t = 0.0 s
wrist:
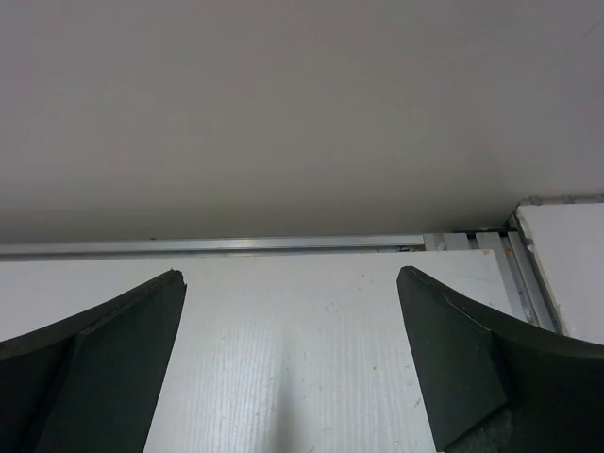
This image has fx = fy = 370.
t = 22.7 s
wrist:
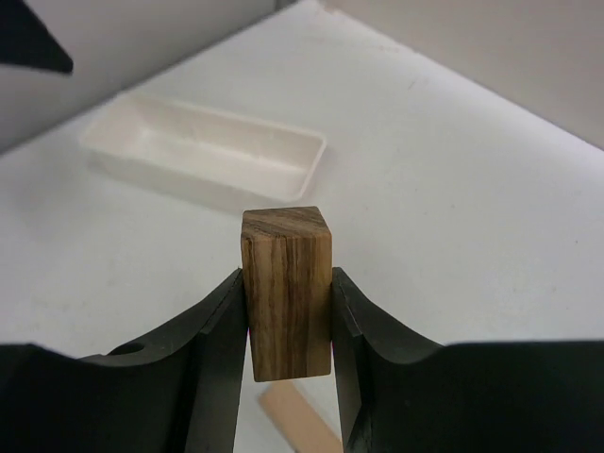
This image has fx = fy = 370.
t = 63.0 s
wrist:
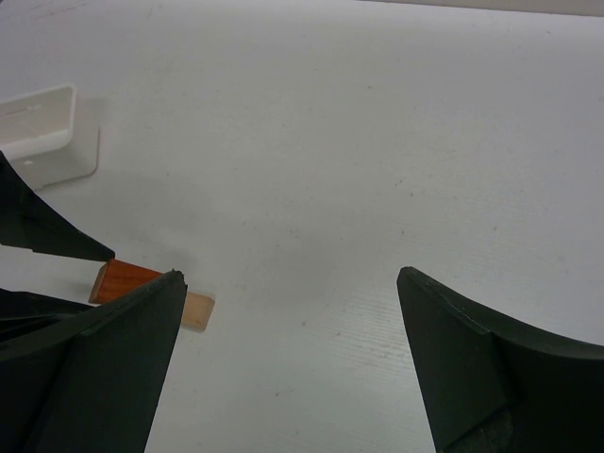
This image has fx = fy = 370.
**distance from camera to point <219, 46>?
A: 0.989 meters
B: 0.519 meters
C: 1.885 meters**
B

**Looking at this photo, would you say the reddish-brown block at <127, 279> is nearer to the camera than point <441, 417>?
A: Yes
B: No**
B

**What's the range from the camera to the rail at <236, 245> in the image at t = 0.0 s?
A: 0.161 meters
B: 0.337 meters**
B

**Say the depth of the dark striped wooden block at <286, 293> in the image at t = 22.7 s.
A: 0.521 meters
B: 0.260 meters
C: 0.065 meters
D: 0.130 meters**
D

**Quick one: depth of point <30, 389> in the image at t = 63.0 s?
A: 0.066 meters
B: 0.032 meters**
A

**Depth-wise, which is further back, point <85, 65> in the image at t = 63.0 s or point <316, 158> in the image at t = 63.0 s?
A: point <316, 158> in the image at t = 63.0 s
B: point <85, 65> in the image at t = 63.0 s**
B

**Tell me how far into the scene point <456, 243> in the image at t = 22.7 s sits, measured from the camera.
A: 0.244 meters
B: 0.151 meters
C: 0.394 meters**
C

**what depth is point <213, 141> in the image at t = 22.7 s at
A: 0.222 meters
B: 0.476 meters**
B

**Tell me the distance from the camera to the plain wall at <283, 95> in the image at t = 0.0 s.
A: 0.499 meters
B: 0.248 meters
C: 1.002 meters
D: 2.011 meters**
B

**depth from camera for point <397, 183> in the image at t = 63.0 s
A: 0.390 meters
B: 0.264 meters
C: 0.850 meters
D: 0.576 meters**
A

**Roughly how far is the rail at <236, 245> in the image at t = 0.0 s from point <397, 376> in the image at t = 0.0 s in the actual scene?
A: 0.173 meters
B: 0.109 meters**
A

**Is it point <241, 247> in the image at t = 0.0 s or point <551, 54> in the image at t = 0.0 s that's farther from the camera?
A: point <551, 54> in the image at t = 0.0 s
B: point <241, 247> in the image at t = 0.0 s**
B

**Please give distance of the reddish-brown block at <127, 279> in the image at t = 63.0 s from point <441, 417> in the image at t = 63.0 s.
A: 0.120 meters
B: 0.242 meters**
B

